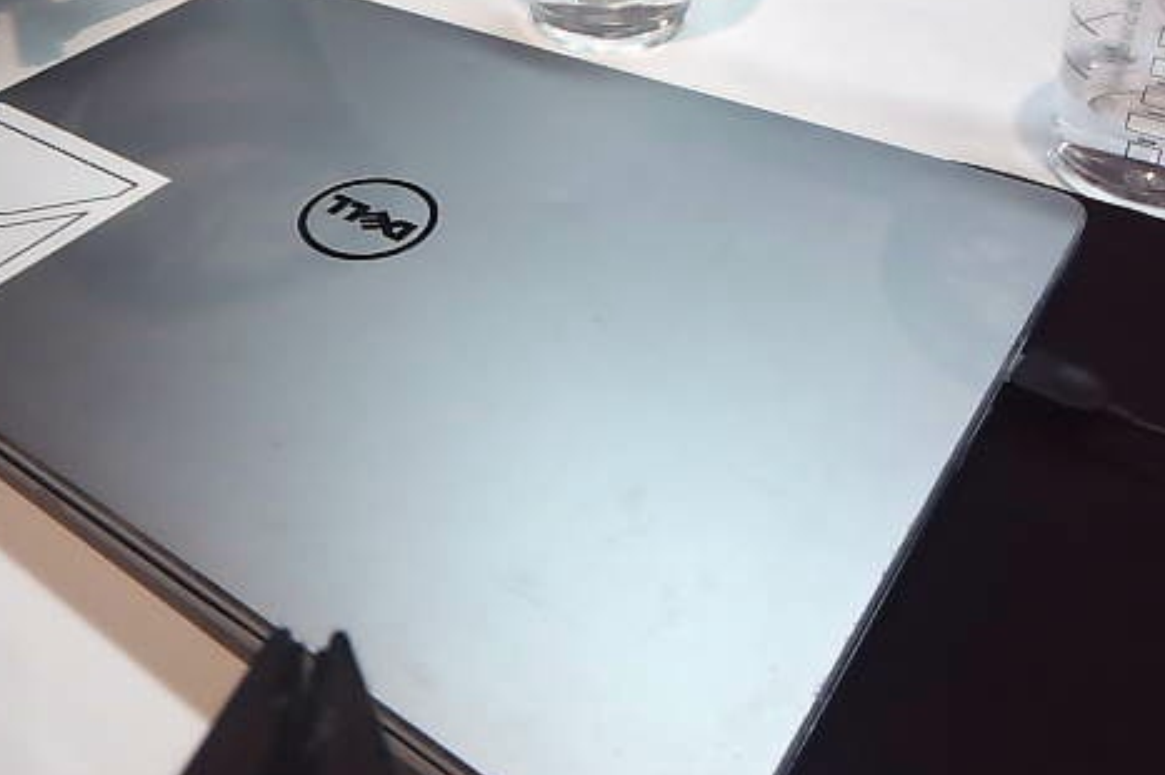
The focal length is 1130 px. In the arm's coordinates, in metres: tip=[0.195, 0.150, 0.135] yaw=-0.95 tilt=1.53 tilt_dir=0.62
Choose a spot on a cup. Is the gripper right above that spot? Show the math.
Cup: pixel (1133, 91)
Going straight down, the gripper lands: below the picture
Gap right in the picture: about 0.203 m
Gap up in the picture: about 0.236 m
Picture right, in the arm's axes = (cos(yaw), sin(yaw)) = (cos(-0.95), sin(-0.95)) = (0.582, -0.813)
Picture up, in the arm's axes = (-sin(yaw), cos(yaw)) = (0.813, 0.582)
Move = gap right * picture right + gap up * picture up = 0.203 * (0.582, -0.813) + 0.236 * (0.813, 0.582) = (0.310, -0.028) m
Target = tip + move = (0.195, 0.150) + (0.310, -0.028) = (0.505, 0.122) m
Distance to move = sqrt(0.310^2 + (-0.028)^2) = 0.311 m
Lined up (within 0.02 m)? 0.311 >= 0.02, so no
